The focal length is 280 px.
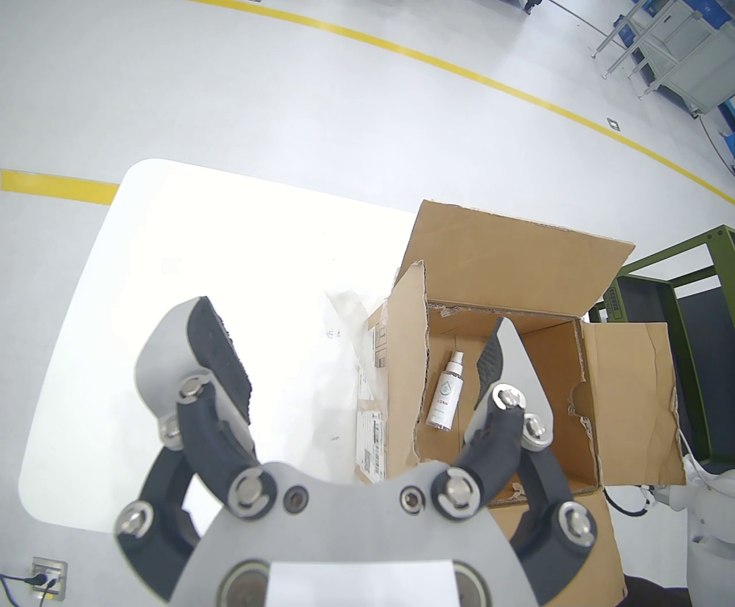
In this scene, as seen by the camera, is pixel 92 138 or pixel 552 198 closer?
pixel 92 138

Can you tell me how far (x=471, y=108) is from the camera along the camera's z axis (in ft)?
5.618

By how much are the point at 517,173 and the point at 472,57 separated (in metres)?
1.039

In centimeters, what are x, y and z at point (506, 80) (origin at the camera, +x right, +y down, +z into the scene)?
(108.8, -164.9, 189.7)

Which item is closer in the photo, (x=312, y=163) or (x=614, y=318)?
(x=614, y=318)

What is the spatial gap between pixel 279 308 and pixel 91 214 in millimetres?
1144

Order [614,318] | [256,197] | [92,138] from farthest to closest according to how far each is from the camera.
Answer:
[92,138]
[614,318]
[256,197]

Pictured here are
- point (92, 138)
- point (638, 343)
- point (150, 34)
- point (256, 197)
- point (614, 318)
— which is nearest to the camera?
point (638, 343)

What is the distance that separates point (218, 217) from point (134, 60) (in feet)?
5.131

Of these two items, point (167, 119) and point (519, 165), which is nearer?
point (167, 119)

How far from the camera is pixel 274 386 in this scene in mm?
432

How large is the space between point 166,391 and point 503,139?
2.183 meters

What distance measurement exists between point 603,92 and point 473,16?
4.464 ft

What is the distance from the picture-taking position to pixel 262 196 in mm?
518

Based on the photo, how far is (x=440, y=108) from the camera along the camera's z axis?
1.642 meters

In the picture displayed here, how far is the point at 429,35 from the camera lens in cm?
183.6

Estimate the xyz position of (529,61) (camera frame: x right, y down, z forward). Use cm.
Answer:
(139.3, -198.3, 205.9)

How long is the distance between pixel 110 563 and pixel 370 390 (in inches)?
35.43

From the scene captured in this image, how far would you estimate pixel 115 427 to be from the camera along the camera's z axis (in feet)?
1.208

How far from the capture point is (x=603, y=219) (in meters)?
1.705

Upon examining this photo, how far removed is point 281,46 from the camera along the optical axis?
1.478 metres

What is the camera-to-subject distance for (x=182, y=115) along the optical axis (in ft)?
3.995

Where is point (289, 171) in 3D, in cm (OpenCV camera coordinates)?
(-32.1, -63.5, 127.4)
